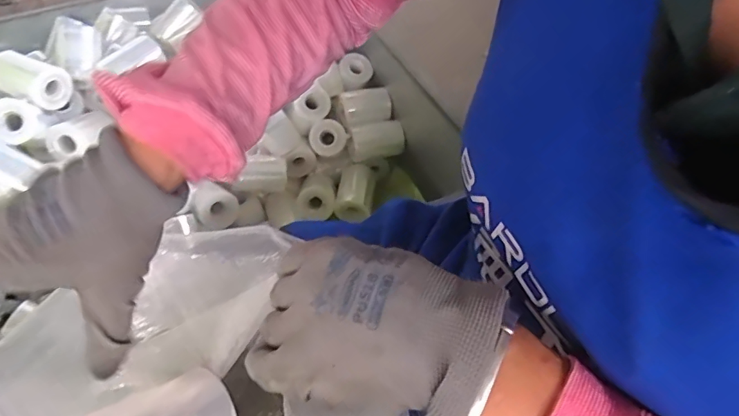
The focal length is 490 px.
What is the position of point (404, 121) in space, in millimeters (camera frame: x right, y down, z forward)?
(68, -168, 949)

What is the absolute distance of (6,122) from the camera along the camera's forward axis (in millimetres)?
762

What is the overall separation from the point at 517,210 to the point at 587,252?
4.8cm

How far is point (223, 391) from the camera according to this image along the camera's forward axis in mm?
367

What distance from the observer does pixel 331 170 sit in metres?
1.028

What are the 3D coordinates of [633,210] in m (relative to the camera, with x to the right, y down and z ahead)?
(0.086, 0.001, 0.159)

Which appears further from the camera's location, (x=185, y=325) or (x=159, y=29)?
(x=159, y=29)

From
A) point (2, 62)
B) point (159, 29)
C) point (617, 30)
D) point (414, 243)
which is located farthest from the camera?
point (159, 29)

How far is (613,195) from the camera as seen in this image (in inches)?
6.67

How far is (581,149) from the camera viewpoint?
0.187 m

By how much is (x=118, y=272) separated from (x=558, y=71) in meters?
0.239

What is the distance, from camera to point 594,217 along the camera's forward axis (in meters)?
0.180

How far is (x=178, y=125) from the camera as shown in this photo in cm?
26.0

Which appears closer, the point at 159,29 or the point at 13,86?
the point at 13,86

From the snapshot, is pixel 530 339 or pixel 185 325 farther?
pixel 185 325

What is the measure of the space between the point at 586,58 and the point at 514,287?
0.135 m

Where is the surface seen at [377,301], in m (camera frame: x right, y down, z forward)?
(0.004, 0.041, 0.215)

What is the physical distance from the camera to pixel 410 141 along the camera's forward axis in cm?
95.2

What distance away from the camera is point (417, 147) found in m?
0.927

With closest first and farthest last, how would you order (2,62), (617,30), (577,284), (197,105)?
1. (617,30)
2. (577,284)
3. (197,105)
4. (2,62)

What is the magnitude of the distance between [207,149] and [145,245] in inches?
2.48

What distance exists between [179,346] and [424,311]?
0.263m

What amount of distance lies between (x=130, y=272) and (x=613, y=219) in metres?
0.240
